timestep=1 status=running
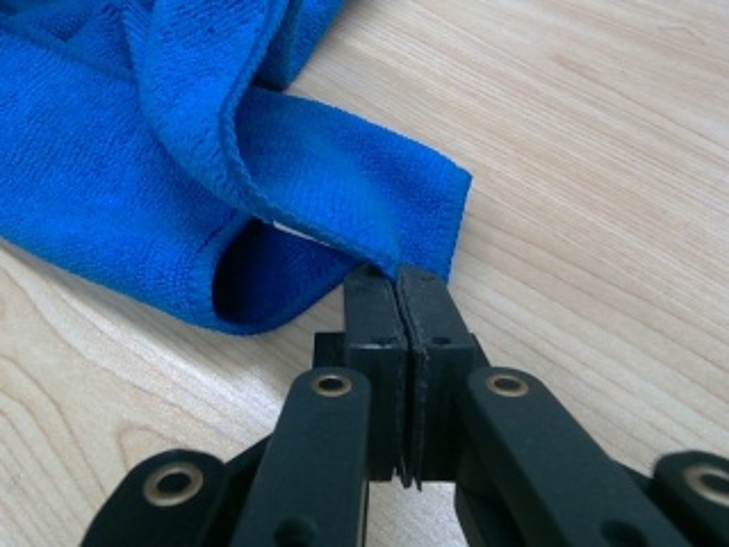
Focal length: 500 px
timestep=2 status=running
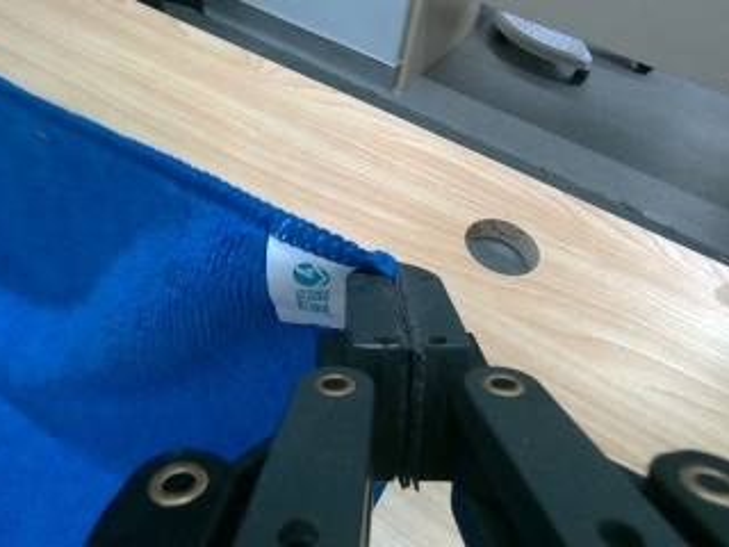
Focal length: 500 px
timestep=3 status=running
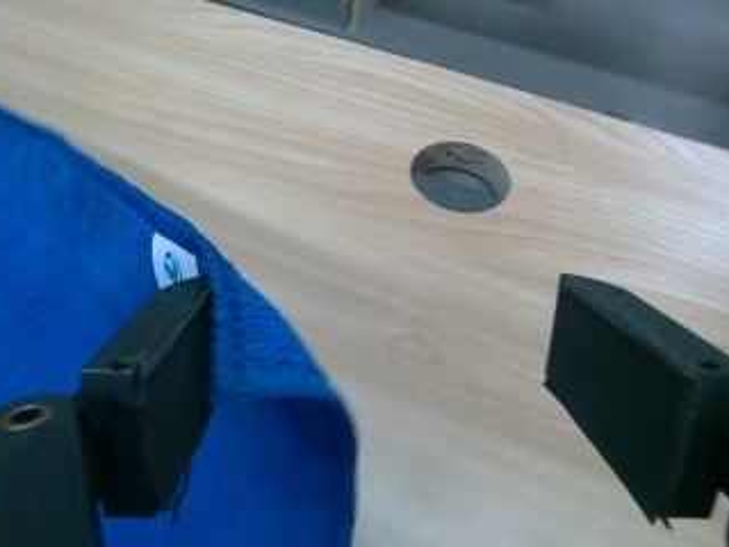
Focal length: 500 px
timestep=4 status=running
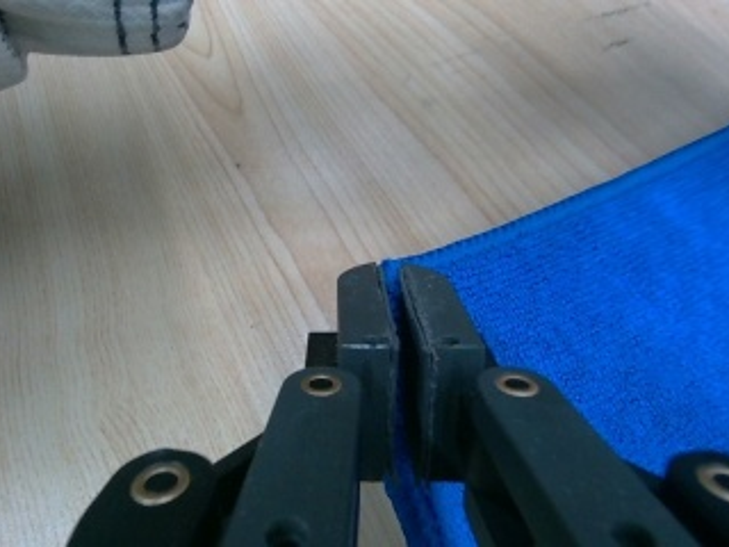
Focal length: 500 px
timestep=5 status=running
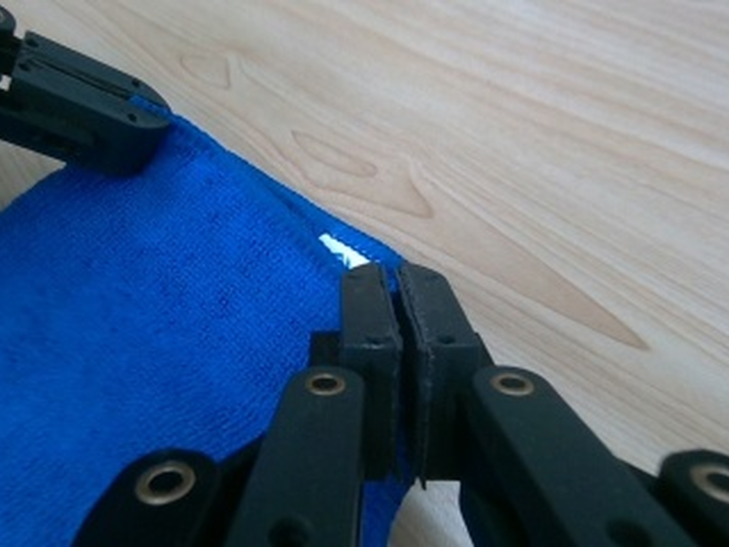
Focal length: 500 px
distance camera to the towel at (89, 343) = 13.2 centimetres
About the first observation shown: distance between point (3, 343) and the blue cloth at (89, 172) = 5.8 centimetres
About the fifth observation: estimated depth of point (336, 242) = 13.0 centimetres
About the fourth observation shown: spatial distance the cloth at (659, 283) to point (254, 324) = 12.3 centimetres
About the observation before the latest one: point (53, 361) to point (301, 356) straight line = 7.1 centimetres
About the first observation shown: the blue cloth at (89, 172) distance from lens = 15.5 centimetres
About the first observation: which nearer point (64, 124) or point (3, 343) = point (3, 343)
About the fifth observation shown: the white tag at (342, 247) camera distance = 12.8 centimetres
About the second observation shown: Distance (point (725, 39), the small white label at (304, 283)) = 134.1 centimetres
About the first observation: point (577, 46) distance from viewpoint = 22.9 centimetres
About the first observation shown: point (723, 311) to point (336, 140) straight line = 13.5 centimetres
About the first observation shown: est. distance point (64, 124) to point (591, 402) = 18.8 centimetres
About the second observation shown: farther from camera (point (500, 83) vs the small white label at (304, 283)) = point (500, 83)
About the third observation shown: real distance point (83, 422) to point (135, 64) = 28.1 centimetres
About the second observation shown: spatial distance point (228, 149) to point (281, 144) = 3.8 centimetres
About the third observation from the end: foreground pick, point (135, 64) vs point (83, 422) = point (83, 422)
